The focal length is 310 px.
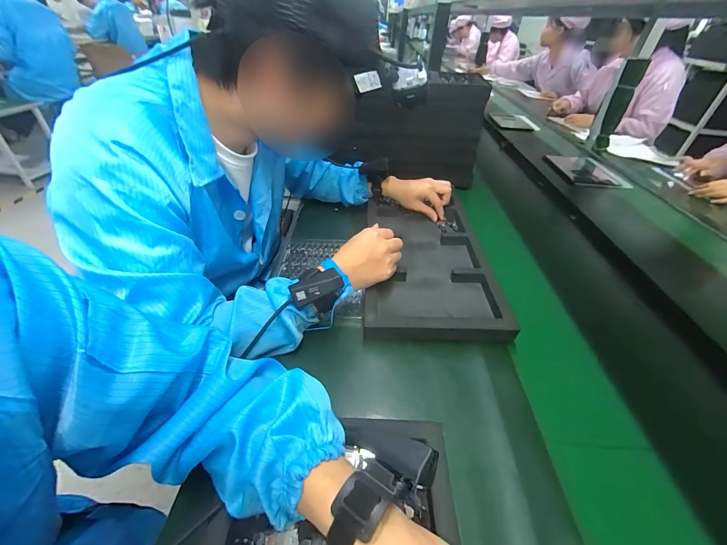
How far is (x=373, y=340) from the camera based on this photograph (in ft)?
1.494

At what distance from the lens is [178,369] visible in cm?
27.3

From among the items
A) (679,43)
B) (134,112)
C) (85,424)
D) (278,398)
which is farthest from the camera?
(679,43)

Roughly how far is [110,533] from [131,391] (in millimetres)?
286

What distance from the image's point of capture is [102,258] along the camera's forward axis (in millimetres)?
350

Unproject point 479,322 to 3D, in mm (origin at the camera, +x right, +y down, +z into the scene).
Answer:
(169, 73, 456)

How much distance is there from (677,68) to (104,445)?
2.210 m

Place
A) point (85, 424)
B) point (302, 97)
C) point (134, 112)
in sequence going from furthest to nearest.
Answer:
1. point (302, 97)
2. point (134, 112)
3. point (85, 424)

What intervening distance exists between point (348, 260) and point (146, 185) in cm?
26.8

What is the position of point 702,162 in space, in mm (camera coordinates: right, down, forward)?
(1148, -372, 1062)

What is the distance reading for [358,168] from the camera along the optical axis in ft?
2.398

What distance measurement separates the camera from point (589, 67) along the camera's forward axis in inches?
82.26

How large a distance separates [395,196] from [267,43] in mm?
411

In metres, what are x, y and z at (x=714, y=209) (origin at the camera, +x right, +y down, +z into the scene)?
(1.042, -0.187, 0.929)

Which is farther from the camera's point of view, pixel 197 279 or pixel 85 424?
pixel 197 279

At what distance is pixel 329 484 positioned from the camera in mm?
245

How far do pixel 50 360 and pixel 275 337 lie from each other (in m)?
0.236

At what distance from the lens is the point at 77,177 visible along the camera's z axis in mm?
327

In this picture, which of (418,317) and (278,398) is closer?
(278,398)

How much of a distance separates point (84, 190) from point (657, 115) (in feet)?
6.897

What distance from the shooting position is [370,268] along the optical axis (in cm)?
48.3

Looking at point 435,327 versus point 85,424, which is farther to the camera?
point 435,327

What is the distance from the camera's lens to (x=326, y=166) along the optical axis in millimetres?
790
